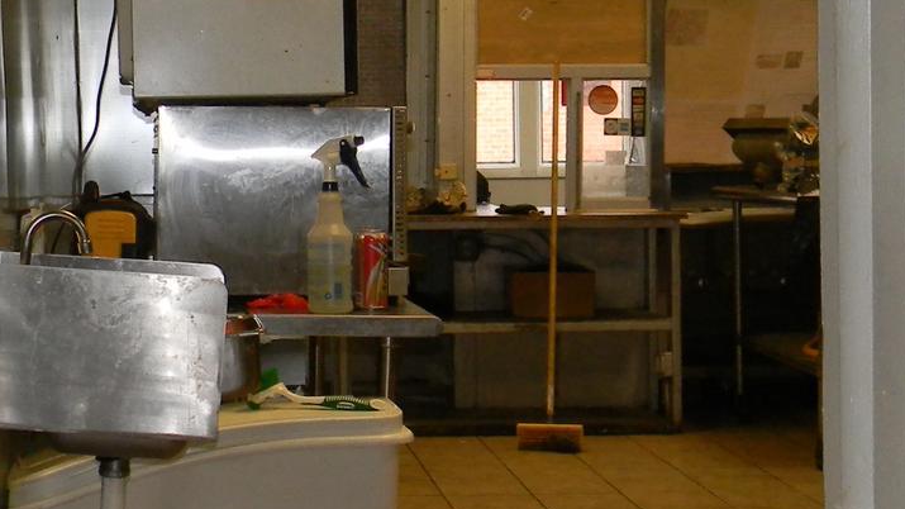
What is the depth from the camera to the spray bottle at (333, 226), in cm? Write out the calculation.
Opposite edges: (335, 139), (329, 315)
Actual size parallel to the image plane ≈ 34.3 cm
Size in pixels = √((335 − 329)² + (315 − 139)²) = 176 px
Focal length ≈ 2090 px
Depth = focal length × actual size ÷ size in pixels = 2090 × 34.3 ÷ 176 = 407.3 cm
